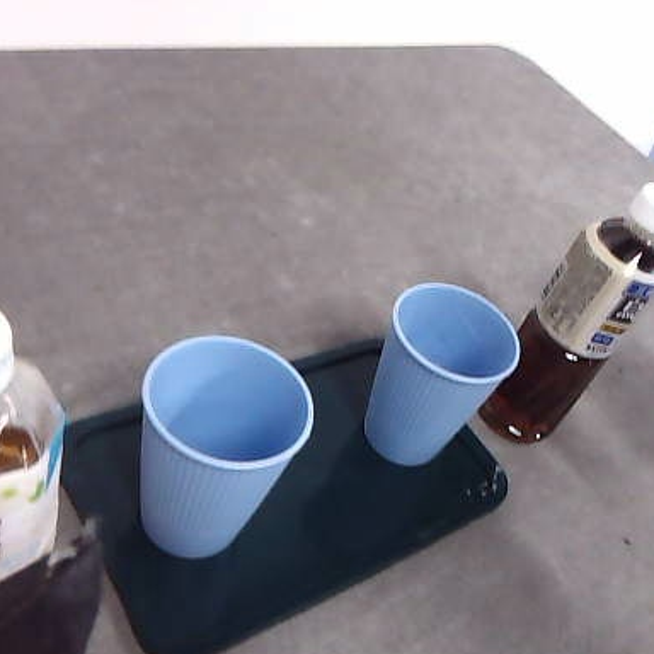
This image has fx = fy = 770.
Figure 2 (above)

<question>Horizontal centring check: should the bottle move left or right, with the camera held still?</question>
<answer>left</answer>
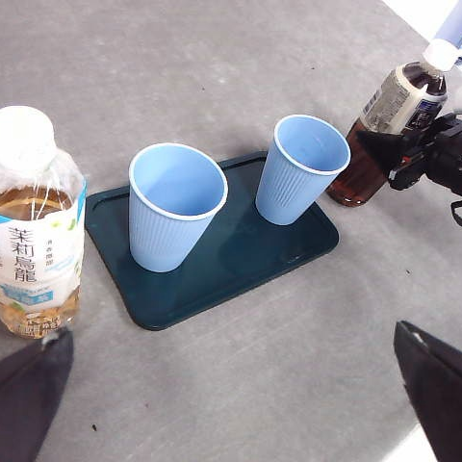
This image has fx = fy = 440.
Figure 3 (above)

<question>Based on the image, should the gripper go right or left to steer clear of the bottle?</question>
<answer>right</answer>
